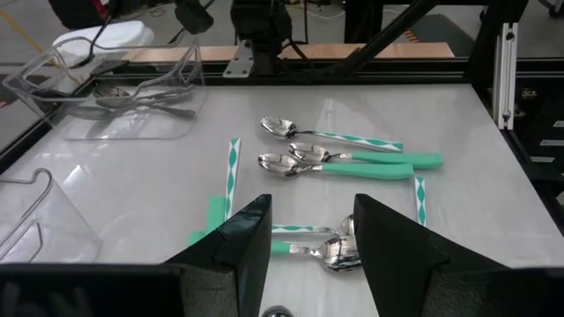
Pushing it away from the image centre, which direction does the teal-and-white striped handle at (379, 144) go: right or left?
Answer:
Right
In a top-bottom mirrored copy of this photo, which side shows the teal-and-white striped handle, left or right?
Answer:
Right
